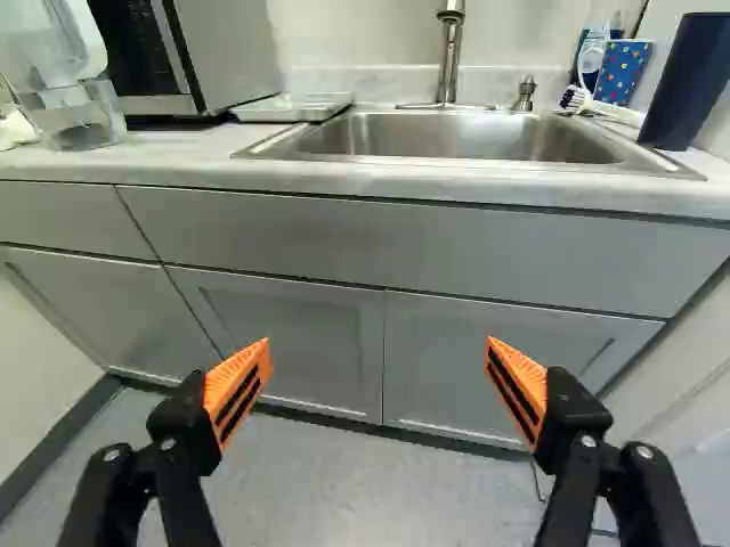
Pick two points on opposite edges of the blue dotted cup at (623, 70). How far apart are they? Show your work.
True size ≈ 8.3 cm
Edge pixels: (602, 65), (642, 75)
Size in pixels = √((642 - 602)² + (75 - 65)²) = 41 px
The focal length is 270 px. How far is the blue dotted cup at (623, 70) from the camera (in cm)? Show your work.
Distance = focal length × true size / size in pixels = 270 × 8.3 / 41 = 54.7 cm
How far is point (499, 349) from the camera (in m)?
0.161
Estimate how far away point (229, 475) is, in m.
0.775
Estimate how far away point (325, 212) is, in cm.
39.9
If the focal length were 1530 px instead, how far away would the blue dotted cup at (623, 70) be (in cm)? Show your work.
Distance = focal length × true size / size in pixels = 1530 × 8.3 / 41 = 309.7 cm
